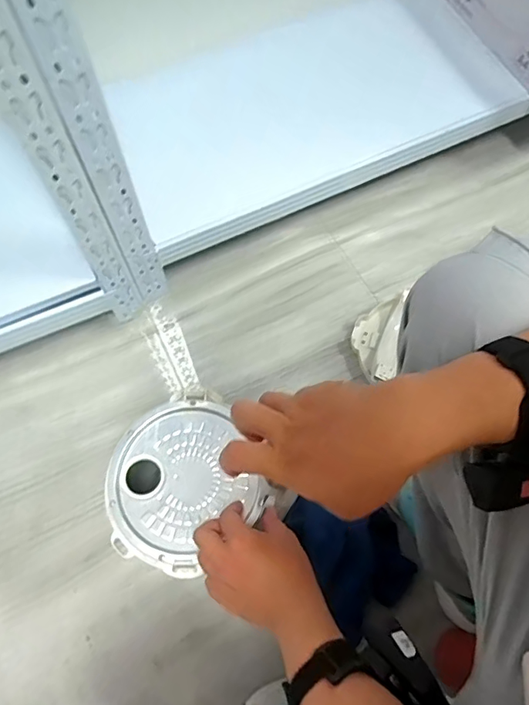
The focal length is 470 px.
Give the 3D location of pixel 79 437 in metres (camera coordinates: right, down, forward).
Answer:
(-0.307, 0.142, 0.785)

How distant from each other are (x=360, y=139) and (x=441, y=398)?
51.13 inches

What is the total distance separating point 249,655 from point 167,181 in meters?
1.343

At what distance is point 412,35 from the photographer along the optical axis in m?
1.099

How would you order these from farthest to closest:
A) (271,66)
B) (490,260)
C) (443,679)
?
(271,66) > (443,679) > (490,260)

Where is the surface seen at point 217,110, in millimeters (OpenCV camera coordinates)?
(-138, -715, 1394)

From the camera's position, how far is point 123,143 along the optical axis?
56.31 inches

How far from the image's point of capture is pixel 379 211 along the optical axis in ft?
3.243

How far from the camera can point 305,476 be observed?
311 millimetres

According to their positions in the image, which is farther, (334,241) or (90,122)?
(334,241)

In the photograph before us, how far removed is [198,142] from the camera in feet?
4.729

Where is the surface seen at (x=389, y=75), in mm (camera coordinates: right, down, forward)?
(317, -703, 1199)

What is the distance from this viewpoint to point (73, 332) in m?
0.849

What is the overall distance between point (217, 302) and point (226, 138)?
78.4cm

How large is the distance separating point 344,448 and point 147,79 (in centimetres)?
136.2

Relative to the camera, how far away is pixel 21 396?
81.0 centimetres

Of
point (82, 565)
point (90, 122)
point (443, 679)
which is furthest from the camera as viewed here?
point (82, 565)

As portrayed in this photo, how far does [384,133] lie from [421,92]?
6.67 inches

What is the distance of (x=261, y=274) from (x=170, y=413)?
42.4 centimetres

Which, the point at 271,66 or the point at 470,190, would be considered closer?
the point at 470,190

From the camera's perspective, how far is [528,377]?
28.6cm

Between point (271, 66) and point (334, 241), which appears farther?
point (271, 66)

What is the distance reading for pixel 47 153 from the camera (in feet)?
1.780
